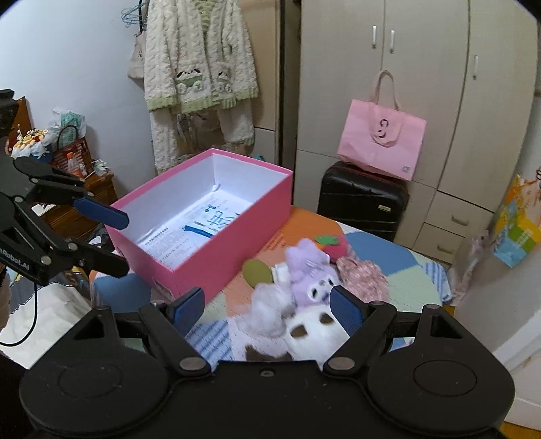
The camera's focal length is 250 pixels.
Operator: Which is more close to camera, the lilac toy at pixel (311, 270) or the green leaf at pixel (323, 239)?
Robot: Between the lilac toy at pixel (311, 270) and the green leaf at pixel (323, 239), the one more in the foreground is the lilac toy.
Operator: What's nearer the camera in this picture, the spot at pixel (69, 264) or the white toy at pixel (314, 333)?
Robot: The nearer to the camera, of the spot at pixel (69, 264) and the white toy at pixel (314, 333), is the spot at pixel (69, 264).
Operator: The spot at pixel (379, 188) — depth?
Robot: From the viewpoint of this photo, the spot at pixel (379, 188) is 89.0 cm away.
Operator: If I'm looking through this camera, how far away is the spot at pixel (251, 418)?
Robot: The spot at pixel (251, 418) appears at a camera distance of 4.0 cm.
